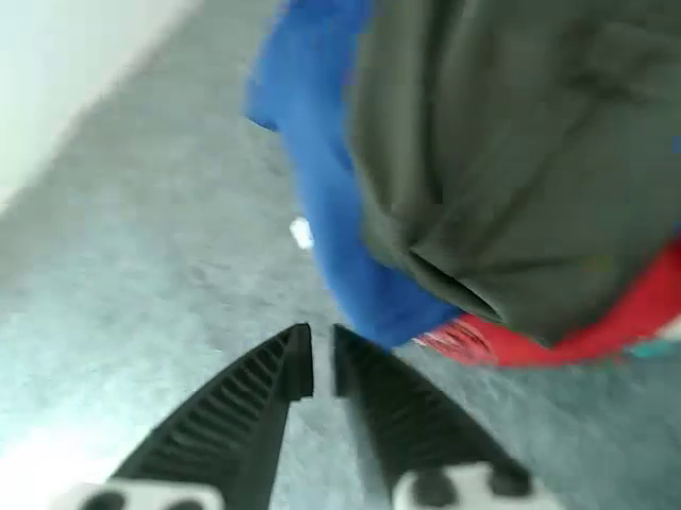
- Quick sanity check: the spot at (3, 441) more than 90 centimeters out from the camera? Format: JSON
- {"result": false}
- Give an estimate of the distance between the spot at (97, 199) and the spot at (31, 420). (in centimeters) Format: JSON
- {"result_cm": 18.3}
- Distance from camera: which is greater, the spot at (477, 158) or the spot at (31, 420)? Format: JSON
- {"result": "spot at (31, 420)"}
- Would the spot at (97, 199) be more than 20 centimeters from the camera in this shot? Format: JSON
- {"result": true}
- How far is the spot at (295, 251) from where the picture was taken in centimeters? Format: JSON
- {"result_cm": 30.5}
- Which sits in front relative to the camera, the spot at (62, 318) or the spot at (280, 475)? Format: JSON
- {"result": "spot at (280, 475)"}
